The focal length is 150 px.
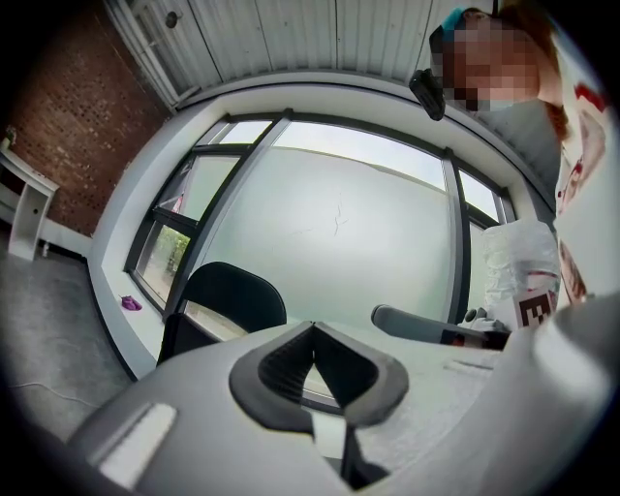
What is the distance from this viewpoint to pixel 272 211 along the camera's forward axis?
3.000 feet

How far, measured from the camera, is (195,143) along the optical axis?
3.732 feet

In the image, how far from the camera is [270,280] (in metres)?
0.801

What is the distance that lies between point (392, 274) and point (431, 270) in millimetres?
271

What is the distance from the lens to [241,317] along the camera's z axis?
1.411ft

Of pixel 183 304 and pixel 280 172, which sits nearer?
pixel 183 304

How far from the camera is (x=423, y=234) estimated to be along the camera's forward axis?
0.790 metres

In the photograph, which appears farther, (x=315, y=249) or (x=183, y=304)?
(x=315, y=249)

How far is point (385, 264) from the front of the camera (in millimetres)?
768

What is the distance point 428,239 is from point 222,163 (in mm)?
1824

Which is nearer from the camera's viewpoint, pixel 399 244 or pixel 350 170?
pixel 399 244

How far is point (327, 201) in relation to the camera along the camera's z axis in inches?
35.23

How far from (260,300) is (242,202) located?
787 mm

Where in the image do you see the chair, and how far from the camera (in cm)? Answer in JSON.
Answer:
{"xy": [226, 300], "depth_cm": 45.2}

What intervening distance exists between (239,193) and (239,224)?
10.48 inches

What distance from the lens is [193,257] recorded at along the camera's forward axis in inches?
30.52

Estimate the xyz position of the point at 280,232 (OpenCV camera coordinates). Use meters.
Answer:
(-0.182, -0.106, 0.869)

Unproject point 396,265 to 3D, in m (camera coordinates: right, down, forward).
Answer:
(0.488, 0.088, 0.760)
